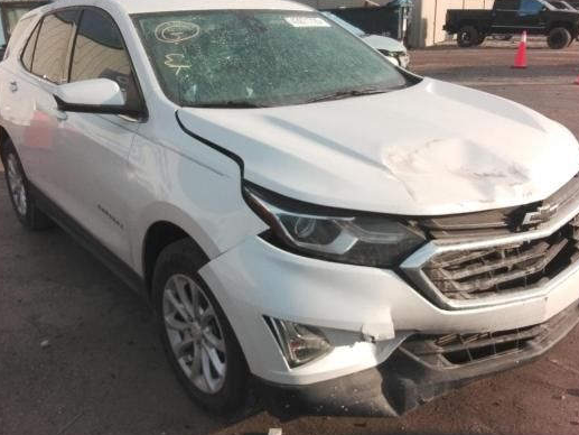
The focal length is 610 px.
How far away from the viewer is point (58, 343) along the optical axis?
342 centimetres

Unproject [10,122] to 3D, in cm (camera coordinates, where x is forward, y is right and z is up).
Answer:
(470, -218, 74)

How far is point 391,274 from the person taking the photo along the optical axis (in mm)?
2106

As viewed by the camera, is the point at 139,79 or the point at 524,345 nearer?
the point at 524,345

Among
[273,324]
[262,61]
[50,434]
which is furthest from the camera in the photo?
[262,61]

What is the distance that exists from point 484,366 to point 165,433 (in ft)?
4.54

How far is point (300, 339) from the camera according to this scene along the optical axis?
213 cm

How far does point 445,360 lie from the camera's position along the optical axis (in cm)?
227

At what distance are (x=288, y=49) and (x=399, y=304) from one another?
1.87 meters

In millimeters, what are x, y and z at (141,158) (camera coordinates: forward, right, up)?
(2804, -687, 273)

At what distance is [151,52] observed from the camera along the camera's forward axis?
10.0 ft

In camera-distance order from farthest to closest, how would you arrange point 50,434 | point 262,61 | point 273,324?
1. point 262,61
2. point 50,434
3. point 273,324

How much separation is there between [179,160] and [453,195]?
44.4 inches

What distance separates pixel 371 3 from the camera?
3168cm

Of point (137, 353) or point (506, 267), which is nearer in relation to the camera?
point (506, 267)

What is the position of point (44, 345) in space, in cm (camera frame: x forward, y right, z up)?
(339, -137, -72)

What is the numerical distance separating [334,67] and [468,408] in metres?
1.94

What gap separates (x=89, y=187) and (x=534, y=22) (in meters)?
28.1

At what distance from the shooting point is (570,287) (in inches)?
97.2

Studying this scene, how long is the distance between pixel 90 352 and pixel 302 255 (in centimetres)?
177

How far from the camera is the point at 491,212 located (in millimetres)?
2218

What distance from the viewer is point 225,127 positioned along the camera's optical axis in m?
2.53

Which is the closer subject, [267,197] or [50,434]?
[267,197]
